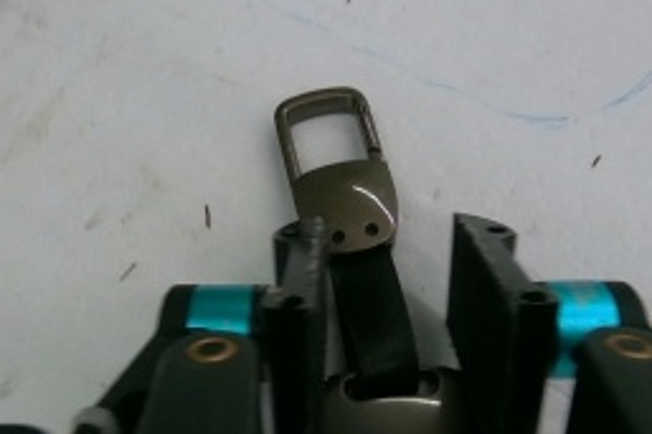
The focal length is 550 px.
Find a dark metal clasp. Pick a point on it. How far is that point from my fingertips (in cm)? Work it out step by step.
Where the fingertips would meet: pixel (387, 326), depth ≈ 11.2 cm
Dark metal clasp: pixel (343, 191), depth ≈ 10.6 cm
Ahead = object depth - fingertip depth = 10.6 - 11.2 = -0.6 cm
Right of the fingertips ≈ -0.9 cm
Down from the fingertips ≈ -2.6 cm
Total distance = √(ahead² + right² + down²) = √((-0.6)² + (-0.9)² + (-2.6)²) = 2.8 cm
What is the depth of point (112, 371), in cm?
10.7
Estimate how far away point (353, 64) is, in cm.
13.3
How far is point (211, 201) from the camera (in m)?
0.120
